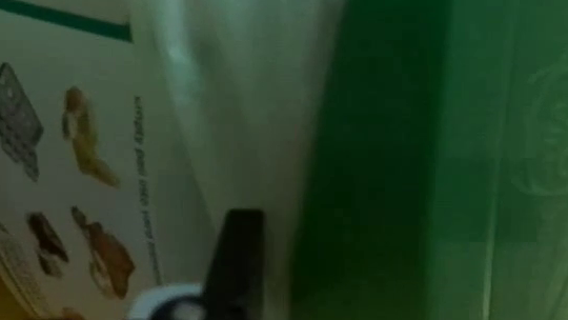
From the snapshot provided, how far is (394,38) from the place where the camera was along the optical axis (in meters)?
0.130

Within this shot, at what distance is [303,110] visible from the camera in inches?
5.71

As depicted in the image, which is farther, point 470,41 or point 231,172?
point 231,172

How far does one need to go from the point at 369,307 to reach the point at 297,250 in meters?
0.018

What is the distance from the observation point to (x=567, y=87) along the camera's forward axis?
0.151 m

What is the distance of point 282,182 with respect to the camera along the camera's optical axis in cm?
15.2

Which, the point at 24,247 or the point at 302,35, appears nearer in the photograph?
the point at 302,35

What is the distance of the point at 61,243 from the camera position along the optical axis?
0.233 metres

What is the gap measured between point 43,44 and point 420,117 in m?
0.117

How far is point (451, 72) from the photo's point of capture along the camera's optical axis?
129mm

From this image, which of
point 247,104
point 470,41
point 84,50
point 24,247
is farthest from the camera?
point 24,247

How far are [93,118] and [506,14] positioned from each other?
0.110 m

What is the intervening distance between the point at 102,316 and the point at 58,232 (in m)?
0.029

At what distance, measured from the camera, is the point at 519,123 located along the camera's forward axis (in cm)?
14.4

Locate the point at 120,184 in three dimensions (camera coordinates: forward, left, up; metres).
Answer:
(0.199, 0.042, -0.006)

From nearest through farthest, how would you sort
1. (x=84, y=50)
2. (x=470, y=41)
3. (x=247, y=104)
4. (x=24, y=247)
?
(x=470, y=41) → (x=247, y=104) → (x=84, y=50) → (x=24, y=247)

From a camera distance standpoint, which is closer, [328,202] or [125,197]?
[328,202]

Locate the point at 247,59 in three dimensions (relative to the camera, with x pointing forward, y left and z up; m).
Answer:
(0.148, 0.007, 0.019)

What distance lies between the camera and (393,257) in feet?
0.468

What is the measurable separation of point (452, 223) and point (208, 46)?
5.9cm

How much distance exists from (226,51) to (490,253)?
0.065 metres

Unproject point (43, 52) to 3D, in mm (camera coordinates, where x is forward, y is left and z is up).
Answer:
(207, 63, 29)

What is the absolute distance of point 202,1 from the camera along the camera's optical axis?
0.152 m
